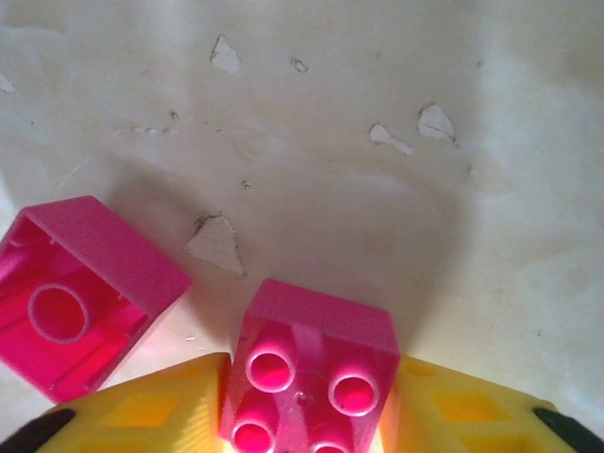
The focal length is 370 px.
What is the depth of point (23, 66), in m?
0.086
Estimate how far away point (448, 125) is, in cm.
7.9
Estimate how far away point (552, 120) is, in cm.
7.6
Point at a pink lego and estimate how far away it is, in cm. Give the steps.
Pixel: (316, 330)
Edges: (234, 360), (387, 398)
Size in the image = sqrt((387 - 234)^2 + (398 - 360)^2) = 158 px
Physical size ≈ 3.2 cm
Depth = focal length * physical size / size in the image = 370 * 3.2 / 158 = 7.5 cm
